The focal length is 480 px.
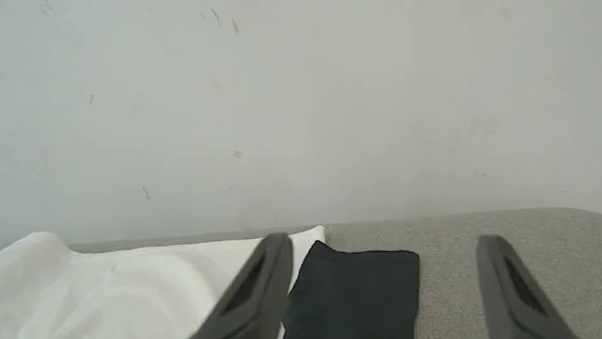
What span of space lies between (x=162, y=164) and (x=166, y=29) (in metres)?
0.167

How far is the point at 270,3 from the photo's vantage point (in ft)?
1.782

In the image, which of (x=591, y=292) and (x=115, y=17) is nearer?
(x=591, y=292)

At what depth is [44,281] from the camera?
1.533 feet

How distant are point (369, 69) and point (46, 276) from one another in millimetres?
387

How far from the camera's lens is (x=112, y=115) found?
61.7 centimetres

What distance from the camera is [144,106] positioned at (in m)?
0.609

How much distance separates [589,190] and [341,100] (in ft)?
1.221

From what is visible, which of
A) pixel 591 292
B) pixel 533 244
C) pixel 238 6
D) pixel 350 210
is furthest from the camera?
pixel 350 210

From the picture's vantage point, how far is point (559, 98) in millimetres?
563

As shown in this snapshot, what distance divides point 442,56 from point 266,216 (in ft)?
1.023

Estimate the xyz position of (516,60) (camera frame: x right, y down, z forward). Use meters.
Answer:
(0.256, -0.132, 0.547)

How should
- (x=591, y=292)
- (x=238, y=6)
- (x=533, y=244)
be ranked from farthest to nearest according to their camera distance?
(x=238, y=6) > (x=533, y=244) > (x=591, y=292)

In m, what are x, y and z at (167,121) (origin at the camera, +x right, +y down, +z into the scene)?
(-0.157, -0.057, 0.616)

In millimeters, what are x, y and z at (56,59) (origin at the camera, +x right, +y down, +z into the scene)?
(-269, -122, 590)

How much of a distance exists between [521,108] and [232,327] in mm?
575

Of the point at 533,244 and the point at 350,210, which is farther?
the point at 350,210

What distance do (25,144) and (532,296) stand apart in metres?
0.674

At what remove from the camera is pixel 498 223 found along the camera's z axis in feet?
1.609

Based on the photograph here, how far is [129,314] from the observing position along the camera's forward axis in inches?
15.86

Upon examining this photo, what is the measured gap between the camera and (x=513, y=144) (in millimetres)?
596

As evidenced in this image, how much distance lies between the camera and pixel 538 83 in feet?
1.827

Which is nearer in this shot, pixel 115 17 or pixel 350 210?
pixel 115 17
